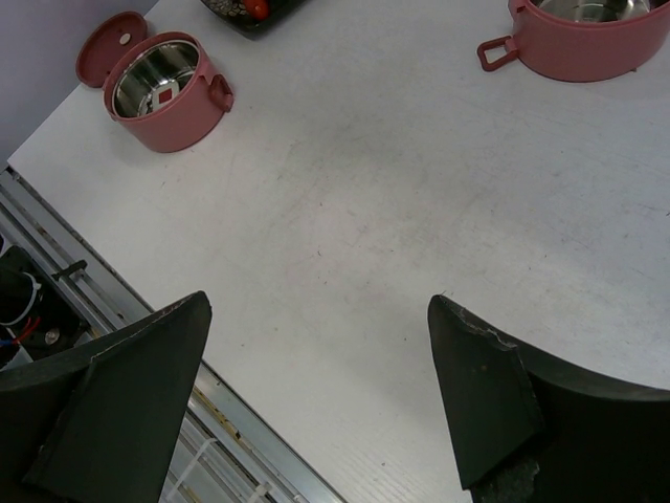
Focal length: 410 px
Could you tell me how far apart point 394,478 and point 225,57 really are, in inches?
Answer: 22.5
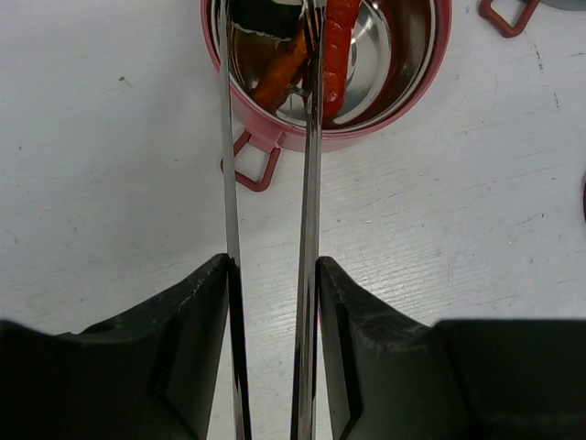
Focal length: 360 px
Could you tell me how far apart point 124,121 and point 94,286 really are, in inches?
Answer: 4.9
